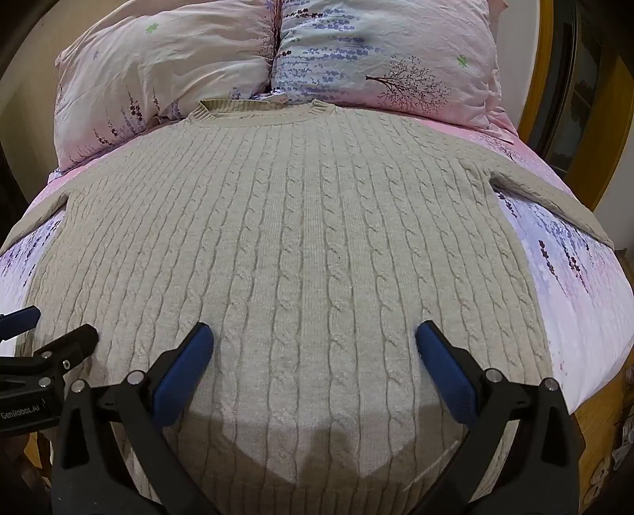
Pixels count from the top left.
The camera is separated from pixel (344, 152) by 0.221m.
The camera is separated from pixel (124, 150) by 0.276m.
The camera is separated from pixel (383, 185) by 0.183m.
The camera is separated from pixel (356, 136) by 0.248m.
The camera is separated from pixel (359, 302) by 0.121m.
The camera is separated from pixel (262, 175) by 0.193m.
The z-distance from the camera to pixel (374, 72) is 0.280m.
